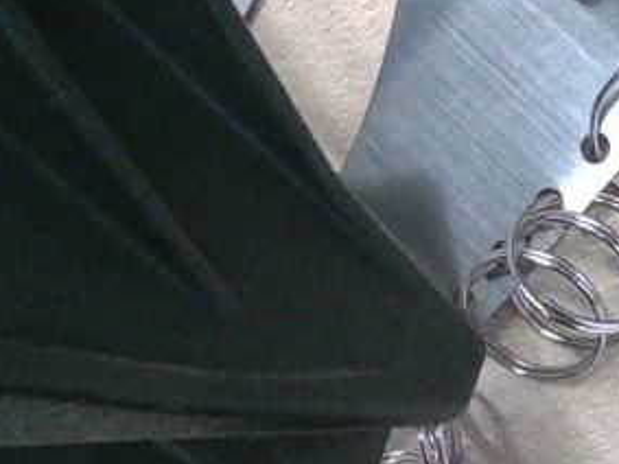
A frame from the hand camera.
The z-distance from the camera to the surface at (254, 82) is 4.0in.
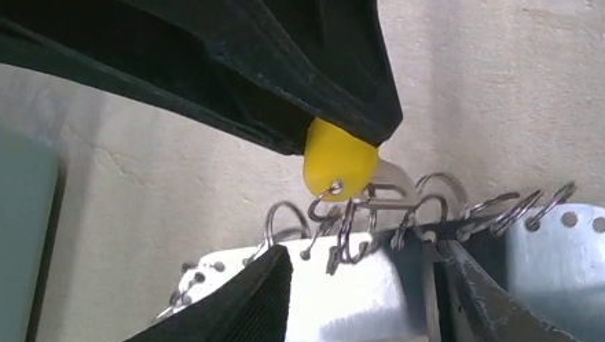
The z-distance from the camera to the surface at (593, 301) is 6.5in.
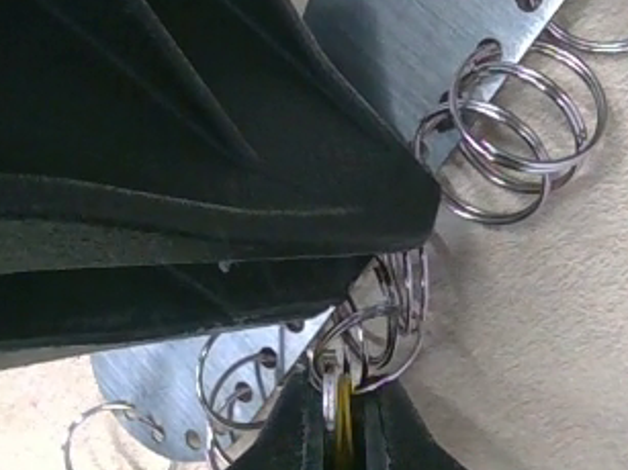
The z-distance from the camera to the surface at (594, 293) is 5.5in.
